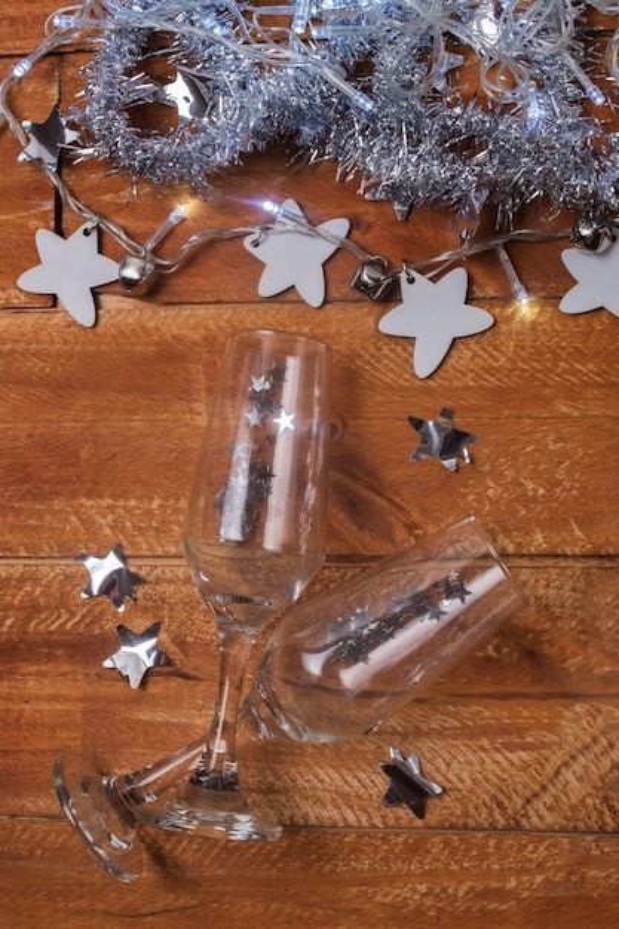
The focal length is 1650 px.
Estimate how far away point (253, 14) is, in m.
0.694
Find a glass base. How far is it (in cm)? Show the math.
Location: (215, 816)
Edge pixels: (153, 812), (281, 827)
Span in pixels = sqrt((281 - 153)**2 + (827 - 812)**2) = 129 px
Real span ~ 4.9 cm
Depth = focal length * real span / span in pixels = 1650 * 4.9 / 129 = 62.7 cm
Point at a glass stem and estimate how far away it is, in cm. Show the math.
Location: (226, 711)
Edge pixels: (214, 790), (238, 627)
Span in pixels = sqrt((238 - 214)**2 + (790 - 627)**2) = 165 px
Real span ~ 6.5 cm
Depth = focal length * real span / span in pixels = 1650 * 6.5 / 165 = 65.0 cm
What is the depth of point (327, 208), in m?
0.696
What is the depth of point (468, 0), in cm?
65.8
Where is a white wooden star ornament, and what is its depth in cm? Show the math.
Location: (434, 316)
Edge pixels: (413, 365), (466, 273)
Span in pixels = sqrt((466 - 413)**2 + (365 - 273)**2) = 106 px
Real span ~ 4.4 cm
Depth = focal length * real span / span in pixels = 1650 * 4.4 / 106 = 68.5 cm
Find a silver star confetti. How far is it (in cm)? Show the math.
Location: (441, 440)
Edge pixels: (408, 420), (469, 453)
Span in pixels = sqrt((469 - 408)**2 + (453 - 420)**2) = 69 px
Real span ~ 2.9 cm
Depth = focal length * real span / span in pixels = 1650 * 2.9 / 69 = 69.3 cm
